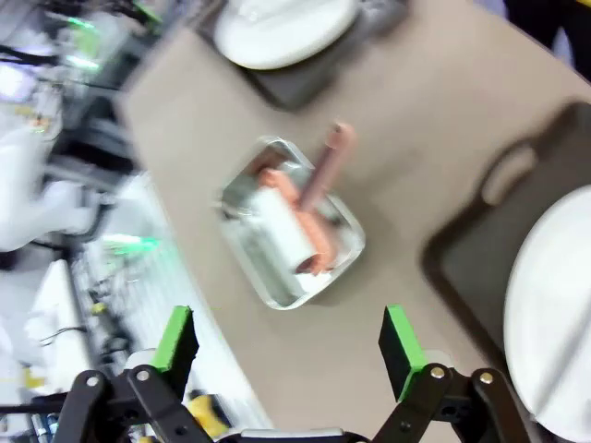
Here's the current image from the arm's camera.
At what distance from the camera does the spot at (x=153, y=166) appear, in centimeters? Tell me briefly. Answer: The spot at (x=153, y=166) sits 57.8 centimeters from the camera.
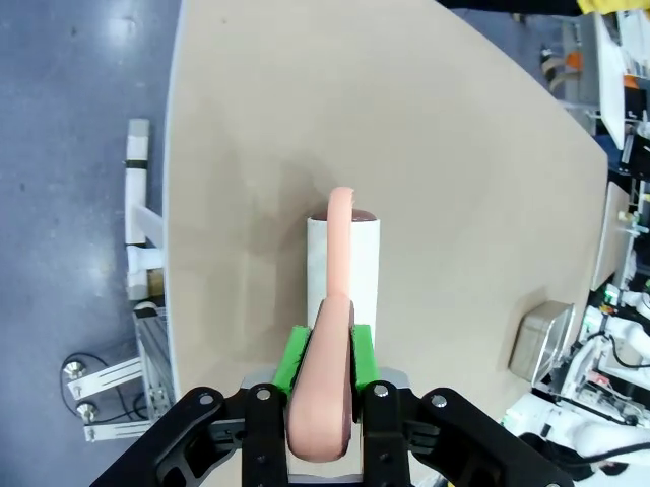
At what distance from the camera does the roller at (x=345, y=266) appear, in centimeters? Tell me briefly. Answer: The roller at (x=345, y=266) sits 16.9 centimeters from the camera.
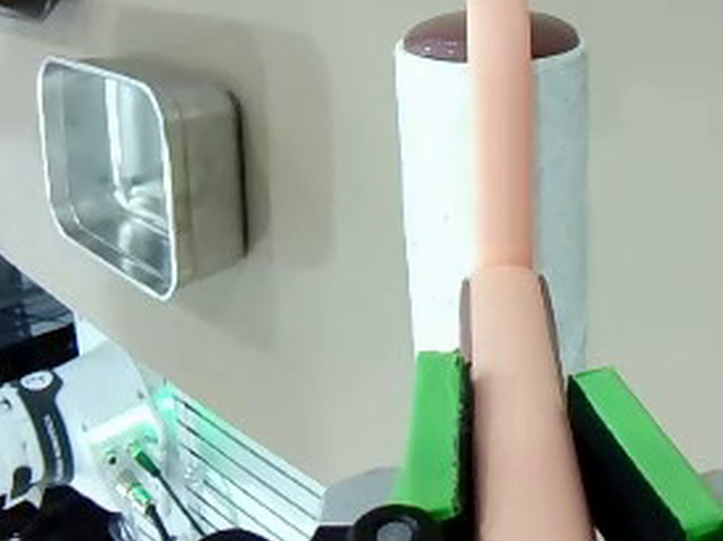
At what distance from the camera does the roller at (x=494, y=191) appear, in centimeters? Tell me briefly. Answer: The roller at (x=494, y=191) sits 17.3 centimeters from the camera.
